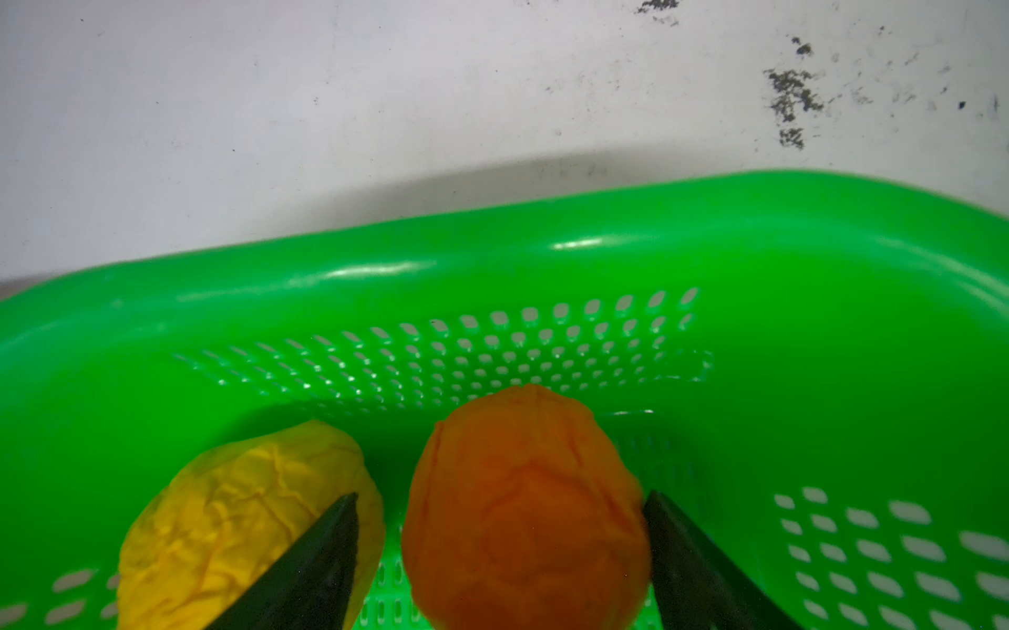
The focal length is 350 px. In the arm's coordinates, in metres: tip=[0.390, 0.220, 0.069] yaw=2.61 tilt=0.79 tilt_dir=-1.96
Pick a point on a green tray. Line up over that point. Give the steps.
Green tray: at (772, 320)
Going straight down, the gripper lands at: (499, 511)
Gap right in the image ≈ 0.068 m
Gap up in the image ≈ 0.041 m
Image right, in the arm's axes = (cos(yaw), sin(yaw)) = (cos(2.61), sin(2.61)) = (-0.862, 0.507)
Image up, in the arm's axes = (-sin(yaw), cos(yaw)) = (-0.507, -0.862)
Move = gap right × image right + gap up × image up = 0.068 × (-0.862, 0.507) + 0.041 × (-0.507, -0.862) = (-0.079, -0.001) m
Target = tip + move = (0.390, 0.220) + (-0.079, -0.001) = (0.311, 0.219) m
Distance to move = √((-0.079)² + (-0.001)²) = 0.079 m
Lined up before moving (within 0.02 m)? 0.079 ≥ 0.02, so no
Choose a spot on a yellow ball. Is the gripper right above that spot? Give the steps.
Yellow ball: at (247, 497)
Going straight down, the gripper lands at: (499, 511)
Gap right in the image ≈ -0.063 m
Gap up in the image ≈ 0.003 m
Image right, in the arm's axes = (cos(yaw), sin(yaw)) = (cos(2.61), sin(2.61)) = (-0.862, 0.507)
Image up, in the arm's axes = (-sin(yaw), cos(yaw)) = (-0.507, -0.862)
Move = gap right × image right + gap up × image up = -0.063 × (-0.862, 0.507) + 0.003 × (-0.507, -0.862) = (0.053, -0.035) m
Target = tip + move = (0.390, 0.220) + (0.053, -0.035) = (0.443, 0.185) m
Distance to move = √(0.053² + (-0.035)²) = 0.064 m
Lined up (within 0.02 m)? 0.064 ≥ 0.02, so no
